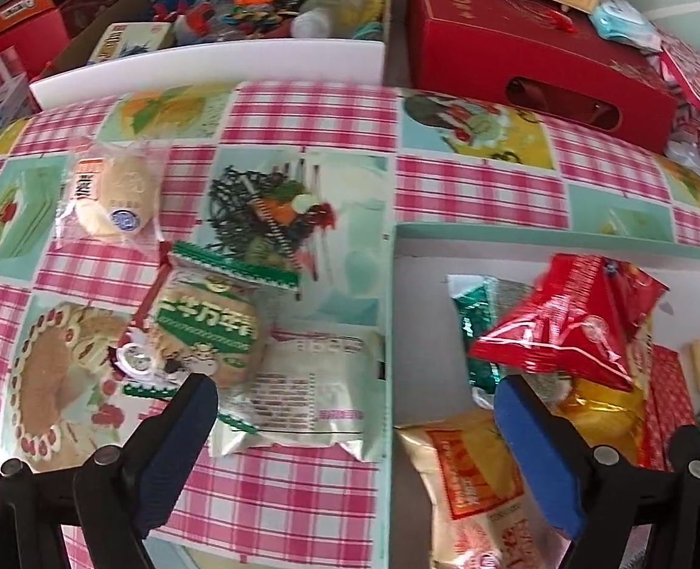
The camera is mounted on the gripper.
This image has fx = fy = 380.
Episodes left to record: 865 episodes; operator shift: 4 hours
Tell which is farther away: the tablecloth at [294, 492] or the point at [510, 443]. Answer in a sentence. Looking at the tablecloth at [294, 492] and the point at [510, 443], the one further back is the tablecloth at [294, 492].
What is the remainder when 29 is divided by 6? The remainder is 5.
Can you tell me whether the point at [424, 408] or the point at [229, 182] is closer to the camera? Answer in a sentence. When the point at [424, 408] and the point at [229, 182] are compared by distance to the camera, the closer is the point at [424, 408].
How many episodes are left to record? 865 episodes
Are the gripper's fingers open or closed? The gripper is open, with its two fingers spread apart.
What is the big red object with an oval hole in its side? A red cardboard box
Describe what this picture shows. A gripper with two fingers is over a table with a pink checked, food-printed cloth, where wrapped snacks lie loose and in an open box, with more boxes behind.
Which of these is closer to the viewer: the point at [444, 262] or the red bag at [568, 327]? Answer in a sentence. Checking the point at [444, 262] against the red bag at [568, 327], the one with less depth is the red bag at [568, 327].
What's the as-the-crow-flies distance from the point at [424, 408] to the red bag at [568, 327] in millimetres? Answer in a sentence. In the real scene, the point at [424, 408] and the red bag at [568, 327] are separated by 86 mm, point to point.
